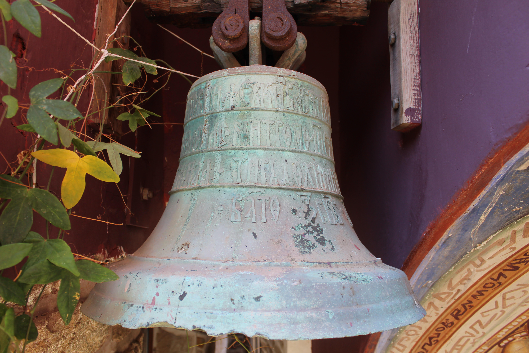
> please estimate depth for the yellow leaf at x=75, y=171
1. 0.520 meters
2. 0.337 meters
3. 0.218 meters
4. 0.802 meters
1
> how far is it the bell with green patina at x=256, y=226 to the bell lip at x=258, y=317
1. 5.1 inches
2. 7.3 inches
1
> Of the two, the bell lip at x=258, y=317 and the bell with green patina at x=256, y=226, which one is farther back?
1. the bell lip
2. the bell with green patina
2
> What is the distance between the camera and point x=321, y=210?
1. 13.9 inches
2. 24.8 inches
2
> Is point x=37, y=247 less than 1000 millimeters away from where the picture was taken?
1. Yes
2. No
1
